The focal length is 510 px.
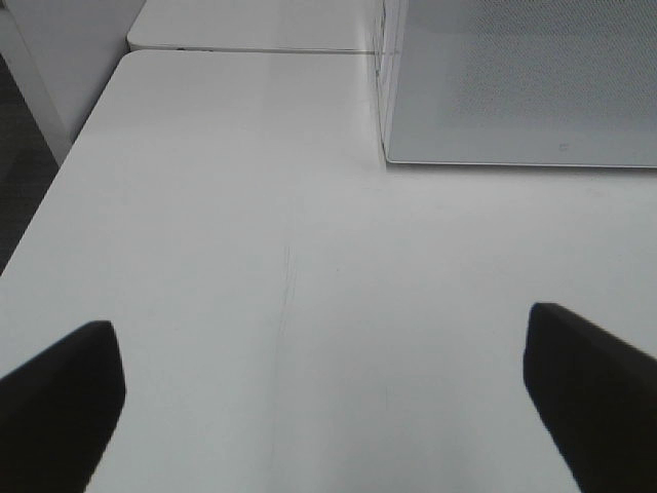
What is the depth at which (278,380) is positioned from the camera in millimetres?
393

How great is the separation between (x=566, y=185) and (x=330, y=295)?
28.3cm

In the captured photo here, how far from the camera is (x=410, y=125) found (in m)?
0.488

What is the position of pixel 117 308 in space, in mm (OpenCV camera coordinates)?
(-179, 72, 437)

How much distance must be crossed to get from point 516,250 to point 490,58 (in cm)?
17.5

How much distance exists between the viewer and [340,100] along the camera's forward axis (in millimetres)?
643

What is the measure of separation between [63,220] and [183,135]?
6.47 inches

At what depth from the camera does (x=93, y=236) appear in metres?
0.492

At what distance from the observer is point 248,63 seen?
27.61 inches

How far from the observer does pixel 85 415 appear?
0.104 meters

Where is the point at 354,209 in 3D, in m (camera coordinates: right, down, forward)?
(0.029, -0.015, 0.515)

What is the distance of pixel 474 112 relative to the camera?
0.482 meters

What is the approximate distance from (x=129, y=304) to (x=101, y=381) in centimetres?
35.3

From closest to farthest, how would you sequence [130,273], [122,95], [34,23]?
[130,273]
[34,23]
[122,95]

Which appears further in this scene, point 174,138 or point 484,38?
point 174,138

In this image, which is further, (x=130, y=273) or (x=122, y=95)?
(x=122, y=95)

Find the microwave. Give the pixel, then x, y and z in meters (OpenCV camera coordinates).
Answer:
[512, 83], at (0.168, -0.127, 0.460)

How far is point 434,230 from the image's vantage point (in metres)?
0.495
